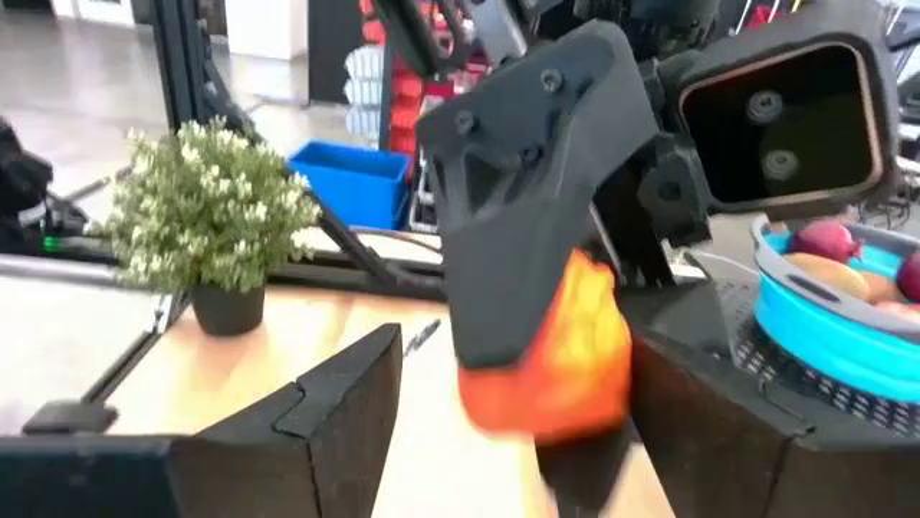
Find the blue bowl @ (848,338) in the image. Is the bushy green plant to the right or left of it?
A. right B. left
B
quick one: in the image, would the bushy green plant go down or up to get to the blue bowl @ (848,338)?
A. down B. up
A
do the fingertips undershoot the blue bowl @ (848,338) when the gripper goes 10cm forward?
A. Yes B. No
A
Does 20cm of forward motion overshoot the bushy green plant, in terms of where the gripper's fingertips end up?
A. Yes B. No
B
